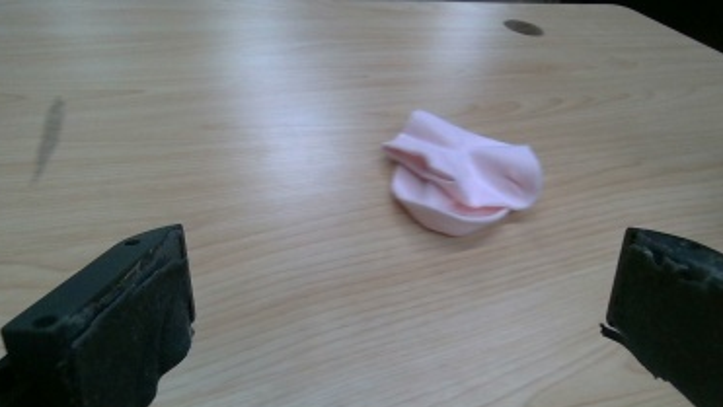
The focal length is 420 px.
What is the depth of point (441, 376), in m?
0.18
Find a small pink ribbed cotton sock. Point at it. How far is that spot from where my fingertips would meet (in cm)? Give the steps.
Where the fingertips would meet: at (394, 241), depth ≈ 11.2 cm
Small pink ribbed cotton sock: at (466, 176), depth ≈ 25.2 cm
Forward = object depth − fingertip depth = 25.2 − 11.2 = 14.0 cm
Right of the fingertips ≈ 5.6 cm
Down from the fingertips ≈ -3.6 cm
Straight-line distance = √(forward² + right² + down²) = √(14.0² + 5.6² + (-3.6)²) = 15.5 cm
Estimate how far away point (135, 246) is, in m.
0.07
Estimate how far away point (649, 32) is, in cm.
57.2
